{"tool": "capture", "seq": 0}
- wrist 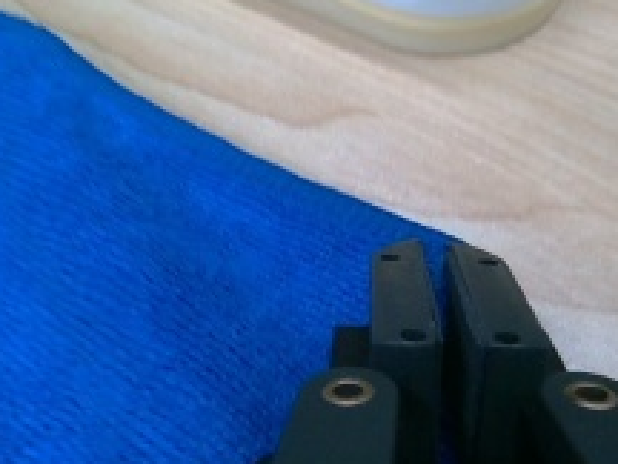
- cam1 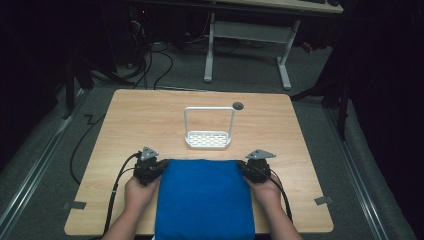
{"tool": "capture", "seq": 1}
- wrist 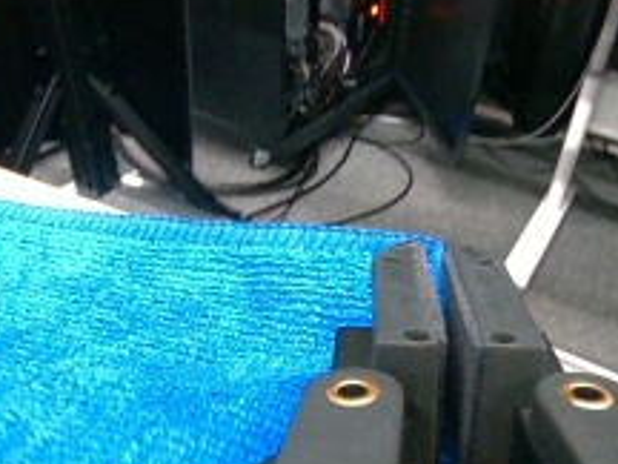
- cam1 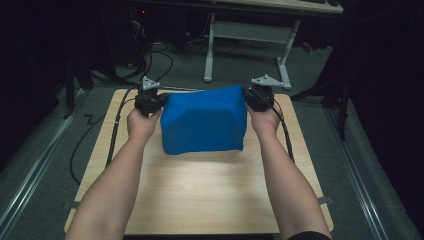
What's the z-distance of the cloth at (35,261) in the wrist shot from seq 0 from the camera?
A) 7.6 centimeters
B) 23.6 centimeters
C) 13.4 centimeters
C
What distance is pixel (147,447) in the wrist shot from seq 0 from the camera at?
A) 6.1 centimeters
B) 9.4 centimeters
B
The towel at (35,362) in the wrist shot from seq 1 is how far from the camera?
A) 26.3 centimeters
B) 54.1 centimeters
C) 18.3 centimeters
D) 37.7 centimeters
C
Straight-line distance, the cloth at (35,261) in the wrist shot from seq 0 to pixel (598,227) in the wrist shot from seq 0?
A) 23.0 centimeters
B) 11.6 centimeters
B
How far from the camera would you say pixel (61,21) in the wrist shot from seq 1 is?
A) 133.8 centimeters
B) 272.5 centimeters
A
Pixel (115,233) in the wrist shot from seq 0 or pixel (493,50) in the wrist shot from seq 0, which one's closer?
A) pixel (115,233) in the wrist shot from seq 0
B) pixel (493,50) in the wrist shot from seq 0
A
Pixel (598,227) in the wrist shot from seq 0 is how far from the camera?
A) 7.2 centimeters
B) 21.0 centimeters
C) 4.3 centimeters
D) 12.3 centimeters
D
